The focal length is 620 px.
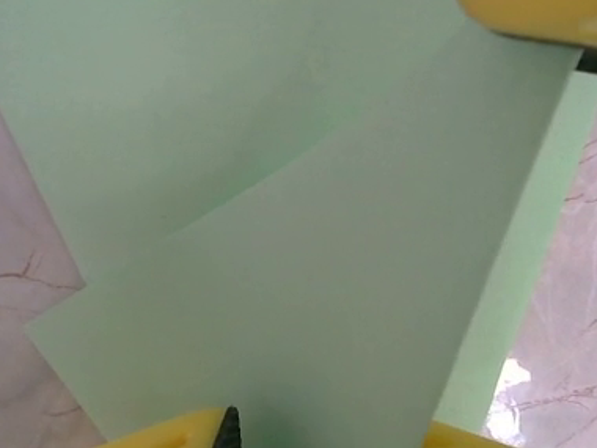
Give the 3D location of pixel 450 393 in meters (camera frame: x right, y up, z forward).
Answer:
(0.027, -0.030, 0.111)

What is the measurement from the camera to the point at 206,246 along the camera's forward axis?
0.306 feet

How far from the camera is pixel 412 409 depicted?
0.066 m

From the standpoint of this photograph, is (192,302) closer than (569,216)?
Yes

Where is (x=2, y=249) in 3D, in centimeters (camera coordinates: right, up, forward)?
(-4.4, -0.4, 9.2)

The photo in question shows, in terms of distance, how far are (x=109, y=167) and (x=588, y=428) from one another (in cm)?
9.9

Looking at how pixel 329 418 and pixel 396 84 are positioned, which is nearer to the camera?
pixel 329 418

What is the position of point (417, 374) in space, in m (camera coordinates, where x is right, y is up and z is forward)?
(0.012, -0.016, 0.065)

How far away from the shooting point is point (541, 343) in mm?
114

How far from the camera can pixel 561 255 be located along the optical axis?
11.3 centimetres

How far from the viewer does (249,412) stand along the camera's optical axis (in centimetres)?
8.9

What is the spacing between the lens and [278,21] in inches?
3.88

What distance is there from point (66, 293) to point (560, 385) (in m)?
0.089

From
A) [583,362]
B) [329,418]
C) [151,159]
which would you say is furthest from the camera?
[583,362]

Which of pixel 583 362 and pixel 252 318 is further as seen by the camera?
pixel 583 362

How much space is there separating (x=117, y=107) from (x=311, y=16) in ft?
0.113

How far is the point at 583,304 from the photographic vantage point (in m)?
0.115

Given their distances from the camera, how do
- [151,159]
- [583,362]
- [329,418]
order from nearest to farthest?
[329,418], [151,159], [583,362]

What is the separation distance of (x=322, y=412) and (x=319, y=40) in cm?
5.8

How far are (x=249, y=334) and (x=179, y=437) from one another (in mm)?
16

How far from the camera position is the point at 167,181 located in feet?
0.317

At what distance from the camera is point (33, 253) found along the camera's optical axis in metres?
0.093
